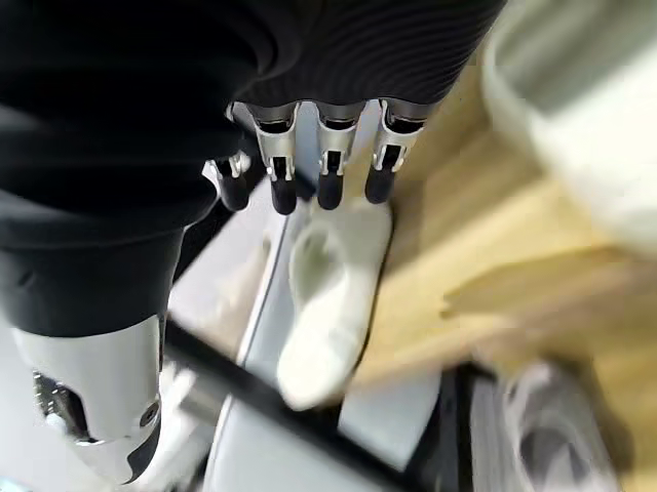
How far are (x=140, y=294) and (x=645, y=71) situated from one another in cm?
27.5

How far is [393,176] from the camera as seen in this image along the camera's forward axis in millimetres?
156

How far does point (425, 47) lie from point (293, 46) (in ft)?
0.097

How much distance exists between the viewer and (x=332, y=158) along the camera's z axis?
156mm

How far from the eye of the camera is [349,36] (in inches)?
2.54

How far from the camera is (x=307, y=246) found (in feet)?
1.261

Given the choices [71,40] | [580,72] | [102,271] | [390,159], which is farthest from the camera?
[580,72]

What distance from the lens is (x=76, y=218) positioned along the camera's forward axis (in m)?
0.052

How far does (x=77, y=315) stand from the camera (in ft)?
0.208

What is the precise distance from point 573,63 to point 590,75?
1.9 centimetres

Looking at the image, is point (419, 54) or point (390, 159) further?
point (390, 159)

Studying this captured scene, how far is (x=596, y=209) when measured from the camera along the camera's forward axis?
17.3 cm

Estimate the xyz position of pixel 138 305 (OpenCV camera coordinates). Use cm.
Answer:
(-3.7, 0.9, 6.9)

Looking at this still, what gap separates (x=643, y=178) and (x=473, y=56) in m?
0.276

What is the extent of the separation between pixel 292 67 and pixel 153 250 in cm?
4.9

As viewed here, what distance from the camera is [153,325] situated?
76 millimetres

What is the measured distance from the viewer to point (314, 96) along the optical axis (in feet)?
0.277

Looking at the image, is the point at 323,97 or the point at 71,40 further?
the point at 323,97

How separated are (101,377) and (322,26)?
0.087m

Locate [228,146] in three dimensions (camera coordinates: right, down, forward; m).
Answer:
(-0.016, -0.022, 0.062)

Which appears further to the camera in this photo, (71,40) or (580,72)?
(580,72)

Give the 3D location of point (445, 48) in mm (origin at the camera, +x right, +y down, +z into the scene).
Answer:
(29, -47, 71)

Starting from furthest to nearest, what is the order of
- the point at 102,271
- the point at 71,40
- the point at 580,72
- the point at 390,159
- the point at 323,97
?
the point at 580,72, the point at 390,159, the point at 323,97, the point at 102,271, the point at 71,40
